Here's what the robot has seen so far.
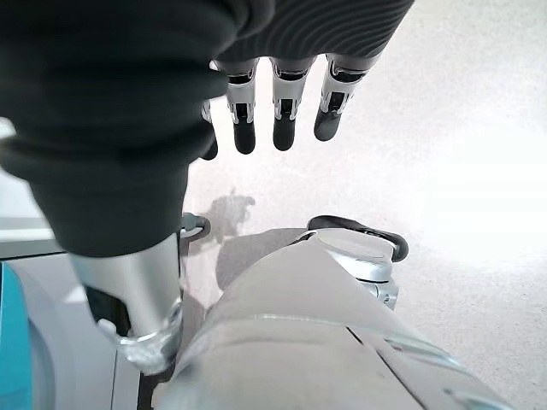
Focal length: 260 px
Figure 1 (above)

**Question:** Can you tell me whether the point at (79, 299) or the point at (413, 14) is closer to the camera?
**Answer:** The point at (79, 299)

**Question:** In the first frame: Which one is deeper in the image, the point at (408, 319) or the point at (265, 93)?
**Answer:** The point at (265, 93)

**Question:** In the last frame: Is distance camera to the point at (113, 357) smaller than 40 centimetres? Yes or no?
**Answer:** No

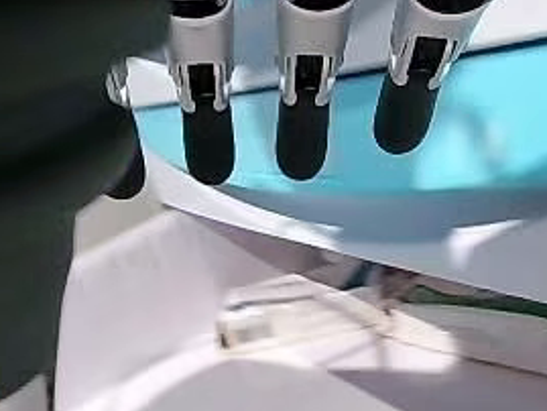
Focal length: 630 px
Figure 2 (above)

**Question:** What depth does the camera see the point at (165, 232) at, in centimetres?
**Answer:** 50.2 centimetres

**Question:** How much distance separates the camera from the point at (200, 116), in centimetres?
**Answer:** 14.6 centimetres

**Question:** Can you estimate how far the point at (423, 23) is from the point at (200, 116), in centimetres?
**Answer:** 5.1 centimetres

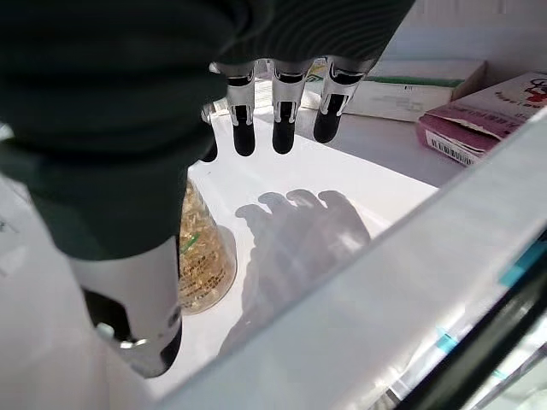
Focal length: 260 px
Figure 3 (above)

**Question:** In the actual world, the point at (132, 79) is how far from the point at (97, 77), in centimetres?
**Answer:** 0.5 centimetres

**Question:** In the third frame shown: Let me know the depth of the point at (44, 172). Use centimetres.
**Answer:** 4.2 centimetres

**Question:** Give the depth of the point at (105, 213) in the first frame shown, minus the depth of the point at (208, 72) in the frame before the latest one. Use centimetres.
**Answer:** -8.1 centimetres

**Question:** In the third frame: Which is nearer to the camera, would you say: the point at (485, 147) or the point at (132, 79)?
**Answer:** The point at (132, 79)

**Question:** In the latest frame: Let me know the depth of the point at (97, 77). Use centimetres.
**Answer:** 3.9 centimetres

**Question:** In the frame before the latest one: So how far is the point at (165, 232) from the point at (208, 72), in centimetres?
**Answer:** 37.6 centimetres

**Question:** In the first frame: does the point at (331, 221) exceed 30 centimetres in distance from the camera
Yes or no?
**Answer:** Yes

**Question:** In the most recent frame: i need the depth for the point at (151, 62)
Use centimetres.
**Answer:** 4.2 centimetres

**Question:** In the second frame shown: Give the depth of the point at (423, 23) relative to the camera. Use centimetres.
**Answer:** 12.9 centimetres

